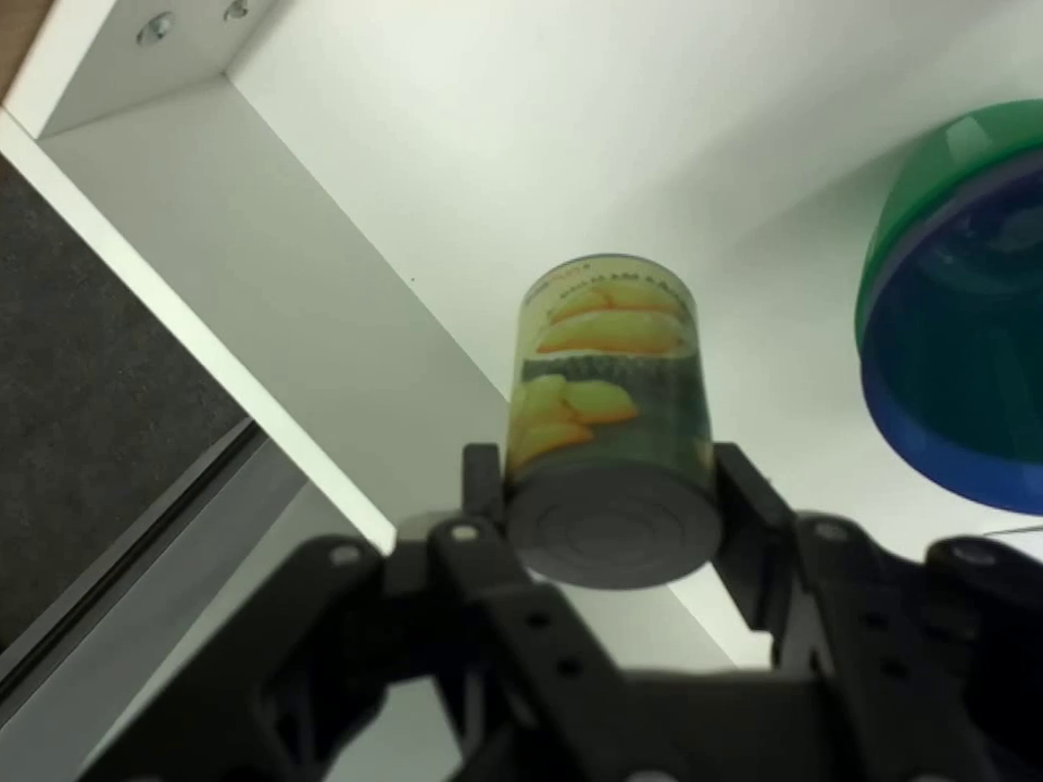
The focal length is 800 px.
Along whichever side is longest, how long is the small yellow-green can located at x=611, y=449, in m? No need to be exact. 0.07 m
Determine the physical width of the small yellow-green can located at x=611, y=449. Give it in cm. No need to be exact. 4 cm
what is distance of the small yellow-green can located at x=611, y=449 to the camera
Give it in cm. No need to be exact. 15 cm
